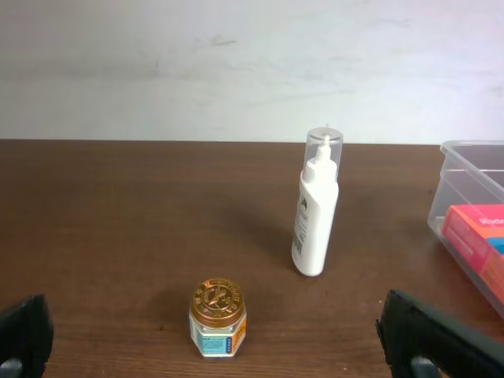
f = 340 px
Viewing this image upside down (turned, not mirrored), which side of the small gold-lidded jar seen at (x=216, y=315) is the white squeeze bottle seen at (x=319, y=190) on, right or left?
Answer: Left
After releasing the small gold-lidded jar seen at (x=216, y=315), which way in the camera image should the wrist move to get to the white squeeze bottle seen at (x=319, y=190), left or right?
Answer: Right
